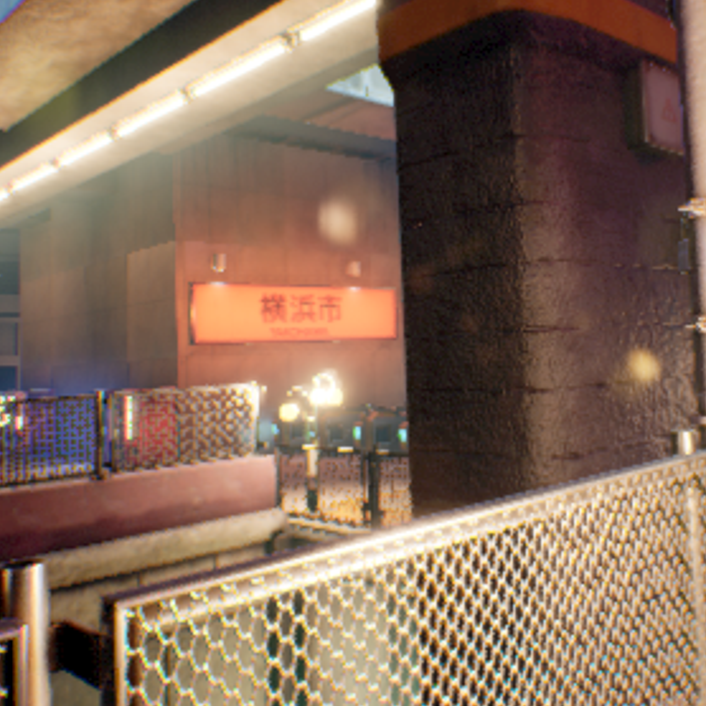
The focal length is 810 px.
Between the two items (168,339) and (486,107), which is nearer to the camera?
(486,107)

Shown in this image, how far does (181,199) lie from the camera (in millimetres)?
22293

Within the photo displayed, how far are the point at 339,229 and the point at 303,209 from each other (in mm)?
1331

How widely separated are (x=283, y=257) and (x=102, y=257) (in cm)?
573

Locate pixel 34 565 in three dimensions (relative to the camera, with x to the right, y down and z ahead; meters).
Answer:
(-0.55, 0.37, 1.64)

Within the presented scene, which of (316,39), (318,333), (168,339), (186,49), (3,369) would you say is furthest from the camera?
(3,369)

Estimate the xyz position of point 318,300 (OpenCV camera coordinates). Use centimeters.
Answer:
(-82, -161, 2445)

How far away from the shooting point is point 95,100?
12.4 metres

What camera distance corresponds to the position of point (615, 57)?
5.30m

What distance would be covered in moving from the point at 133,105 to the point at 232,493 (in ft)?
20.2

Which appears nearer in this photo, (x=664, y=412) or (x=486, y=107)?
(x=486, y=107)

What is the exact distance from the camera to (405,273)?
5836 millimetres

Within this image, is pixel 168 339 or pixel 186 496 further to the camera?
pixel 168 339

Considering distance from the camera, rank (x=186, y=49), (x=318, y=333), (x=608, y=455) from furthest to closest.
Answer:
(x=318, y=333) > (x=186, y=49) > (x=608, y=455)

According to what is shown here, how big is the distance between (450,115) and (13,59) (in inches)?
345

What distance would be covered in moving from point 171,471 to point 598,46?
32.9ft

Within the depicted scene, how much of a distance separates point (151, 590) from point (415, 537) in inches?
24.7

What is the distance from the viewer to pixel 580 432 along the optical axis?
16.3 feet

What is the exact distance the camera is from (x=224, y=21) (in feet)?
30.9

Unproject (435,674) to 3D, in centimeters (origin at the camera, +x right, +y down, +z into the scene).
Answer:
(61, 218, 570)

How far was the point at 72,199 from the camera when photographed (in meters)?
25.9

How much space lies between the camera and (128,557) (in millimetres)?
12605

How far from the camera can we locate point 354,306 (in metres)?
25.2
